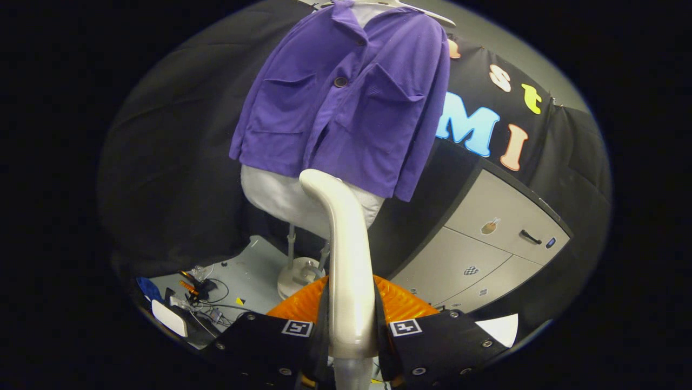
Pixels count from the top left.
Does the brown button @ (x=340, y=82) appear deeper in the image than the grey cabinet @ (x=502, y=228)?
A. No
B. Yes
A

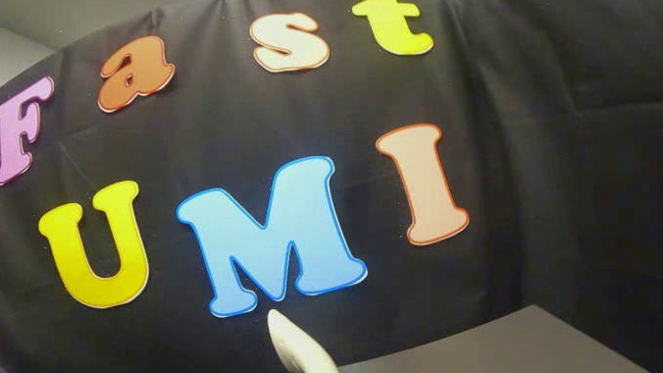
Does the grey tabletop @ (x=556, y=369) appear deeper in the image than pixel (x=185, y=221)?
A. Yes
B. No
B

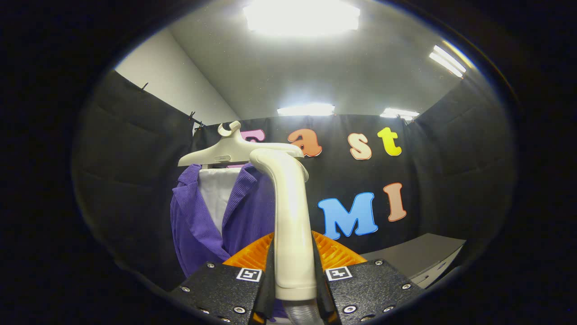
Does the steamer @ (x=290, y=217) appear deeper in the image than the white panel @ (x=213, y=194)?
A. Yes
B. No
B

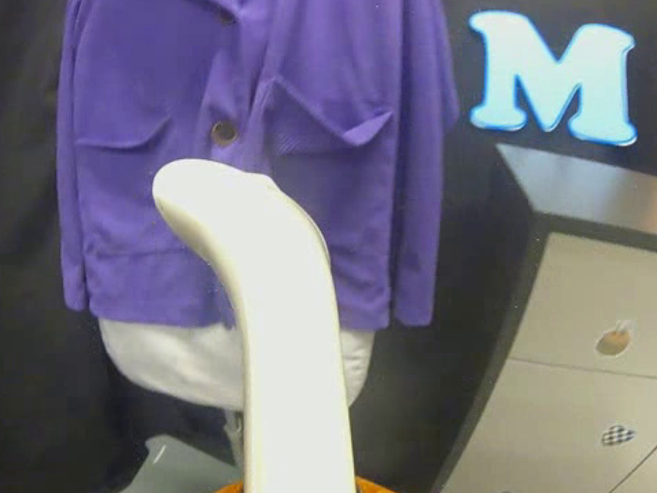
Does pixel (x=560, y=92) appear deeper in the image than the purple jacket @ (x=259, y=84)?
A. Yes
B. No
A

